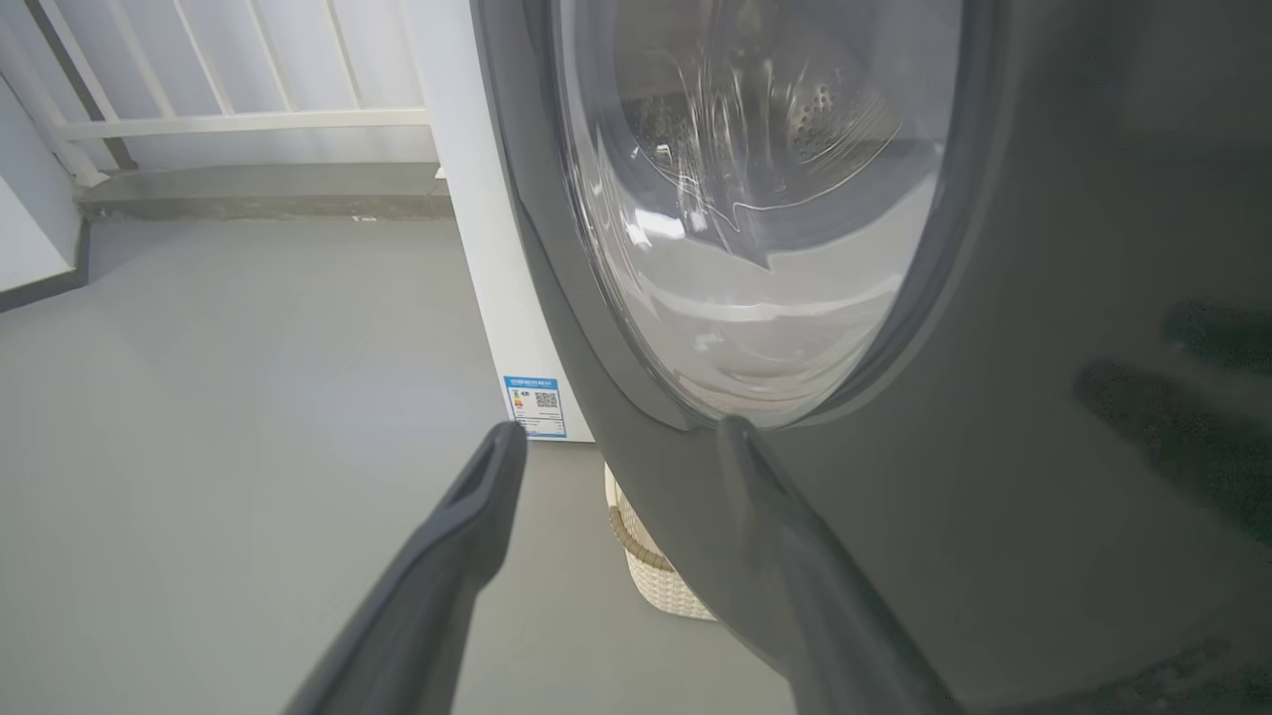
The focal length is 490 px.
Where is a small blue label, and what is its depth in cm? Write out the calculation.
Pixel: (537, 404)
Endpoints: (512, 412), (561, 402)
Apparent size = √((561 − 512)² + (412 − 402)²) = 50 px
Real size ≈ 6.4 cm
Depth = focal length × real size / apparent size = 490 × 6.4 / 50 = 62.7 cm
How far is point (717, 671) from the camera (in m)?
0.452
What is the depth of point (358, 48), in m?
1.089
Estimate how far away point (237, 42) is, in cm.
108.8
